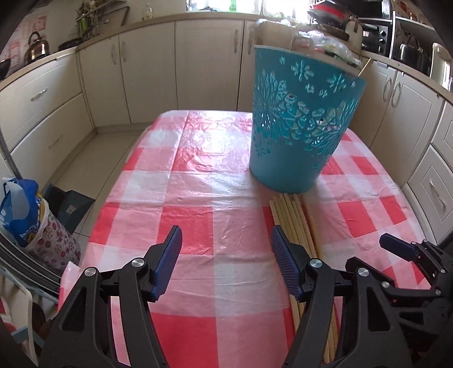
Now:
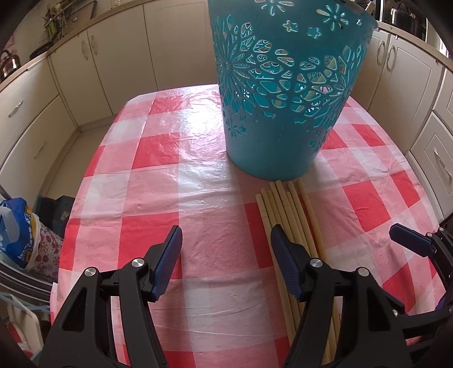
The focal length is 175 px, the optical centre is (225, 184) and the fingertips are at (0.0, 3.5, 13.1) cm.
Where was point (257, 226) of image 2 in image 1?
[270, 223]
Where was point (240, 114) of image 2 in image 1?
[268, 140]
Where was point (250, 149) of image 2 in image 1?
[270, 166]
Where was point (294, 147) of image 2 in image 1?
[302, 167]
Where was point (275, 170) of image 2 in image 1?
[285, 185]
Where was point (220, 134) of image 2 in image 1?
[244, 153]
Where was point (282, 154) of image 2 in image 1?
[293, 172]
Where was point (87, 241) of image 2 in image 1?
[127, 222]
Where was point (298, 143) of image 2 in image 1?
[305, 165]
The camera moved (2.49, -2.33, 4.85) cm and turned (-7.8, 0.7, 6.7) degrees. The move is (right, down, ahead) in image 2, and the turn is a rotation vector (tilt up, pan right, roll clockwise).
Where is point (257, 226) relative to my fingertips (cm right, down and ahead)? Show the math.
Same point in image 1: (270, 223)
Lens distortion: small
Corrected for the turn = (270, 223) rotated by (7.8, -0.7, -6.7) degrees = (270, 193)
Disparity in y = 193 - 226 = -33 px
Pixels from centre = 193 - 184 = 9 px
Depth = (focal length * move down - pixels from centre * move ahead) / disparity = (175 * (-2.33) - 9 * 4.85) / (-33) = (-407.75 - 43.65) / (-33) = -451.4 / (-33) = 13.7 cm
Right of the camera = (x - centre x) * depth / focal length = (257 - 225) * 13.7 / 175 = 2.5 cm
Down from the camera = (y - centre y) * depth / focal length = (226 - 184) * 13.7 / 175 = 3.3 cm
Offset = (right, down, depth) - fingertips = (2.5, 3.3, 13.7) - (0.0, 3.5, 13.1) = (2.5, -0.2, 0.6) cm
Between the fingers? maybe
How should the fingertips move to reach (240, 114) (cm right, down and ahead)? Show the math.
Same point in image 1: (268, 140)
Lens distortion: small
Corrected for the turn = (268, 140) rotated by (7.8, -0.7, -6.7) degrees = (261, 109)
Disparity in x = 261 - 240 = 21 px
Pixels from centre = 261 - 225 = 36 px
Depth = (focal length * move right - pixels from centre * move ahead) / disparity = (175 * 2.49 - 36 * 4.85) / 21 = (435.75 - 174.6) / 21 = 261.15 / 21 = 12.4 cm
Right of the camera ≈ 1.2 cm
Down from the camera ≈ -5.3 cm
Offset = (right, down, depth) - fingertips = (1.2, -5.3, 12.4) - (0.0, 3.5, 13.1) = (1.2, -8.8, -0.7) cm
Between the fingers? no
